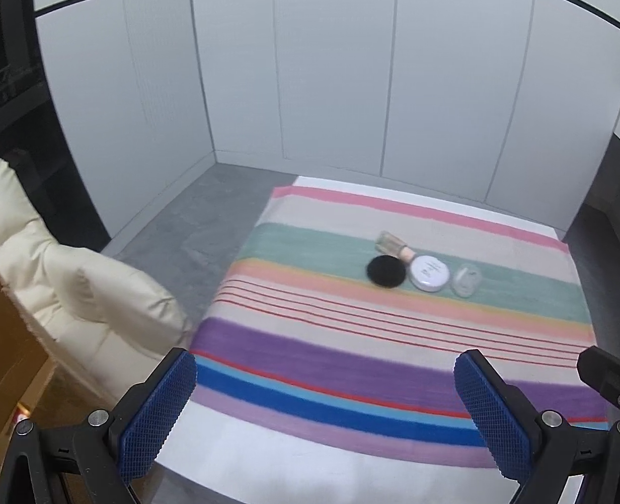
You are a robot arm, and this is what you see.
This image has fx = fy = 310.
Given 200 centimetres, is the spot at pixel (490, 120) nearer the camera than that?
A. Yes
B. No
A. Yes

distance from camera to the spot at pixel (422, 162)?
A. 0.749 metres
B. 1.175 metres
B. 1.175 metres

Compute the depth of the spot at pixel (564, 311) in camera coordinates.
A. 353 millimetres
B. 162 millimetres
A. 353 millimetres

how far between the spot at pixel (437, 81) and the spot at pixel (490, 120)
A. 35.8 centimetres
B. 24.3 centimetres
B. 24.3 centimetres

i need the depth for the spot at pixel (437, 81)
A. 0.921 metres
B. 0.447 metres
A. 0.921 metres

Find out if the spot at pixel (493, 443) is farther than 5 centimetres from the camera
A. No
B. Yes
B. Yes

